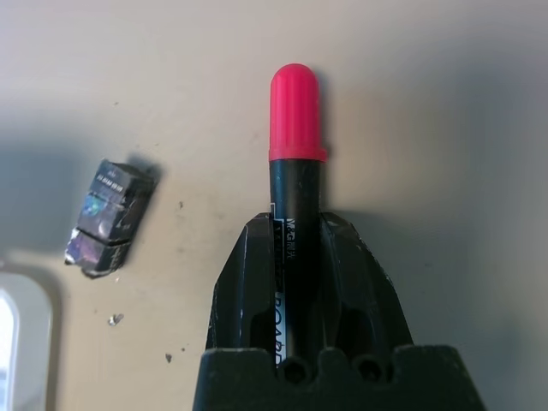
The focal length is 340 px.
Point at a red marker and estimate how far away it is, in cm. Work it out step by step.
Pixel: (295, 111)
Edge pixels: (272, 215), (319, 215)
Size in the image = 319 − 272 = 47 px
Physical size ≈ 1.6 cm
Distance from the camera = focal length × physical size / size in the image = 340 × 1.6 / 47 = 11.6 cm
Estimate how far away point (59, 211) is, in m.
0.147
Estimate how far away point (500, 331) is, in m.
0.111
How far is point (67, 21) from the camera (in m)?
0.144
